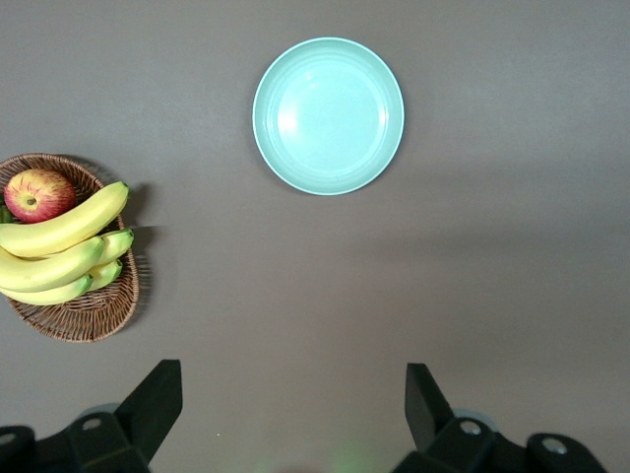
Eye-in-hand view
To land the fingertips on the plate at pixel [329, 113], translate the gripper 0.02 m right, 0.20 m up and 0.37 m forward.
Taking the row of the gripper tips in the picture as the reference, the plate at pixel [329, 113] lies above it.
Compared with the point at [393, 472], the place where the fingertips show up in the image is higher.
